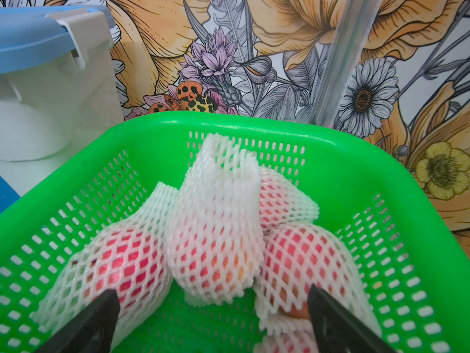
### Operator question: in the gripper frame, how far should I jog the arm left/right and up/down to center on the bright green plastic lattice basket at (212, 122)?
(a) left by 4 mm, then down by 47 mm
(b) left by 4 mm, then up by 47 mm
(b)

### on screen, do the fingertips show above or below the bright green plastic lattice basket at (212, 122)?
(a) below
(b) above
(a)

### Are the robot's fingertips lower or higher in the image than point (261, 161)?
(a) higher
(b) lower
(b)

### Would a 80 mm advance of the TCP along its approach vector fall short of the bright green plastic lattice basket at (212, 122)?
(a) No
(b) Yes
(b)

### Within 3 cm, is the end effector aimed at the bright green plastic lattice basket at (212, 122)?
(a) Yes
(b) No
(b)

